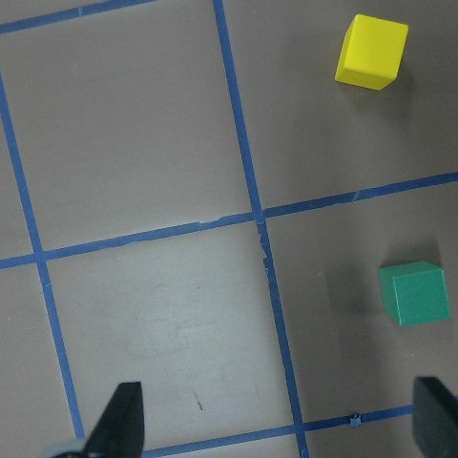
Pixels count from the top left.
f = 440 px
3 cm wide hole, the yellow cube at (374,42) pass or not
(A) No
(B) Yes
(A)

How much distance lies between the green cube at (414,291) and the yellow cube at (374,42), point to point?
(A) 33.4 cm
(B) 23.3 cm
(B)

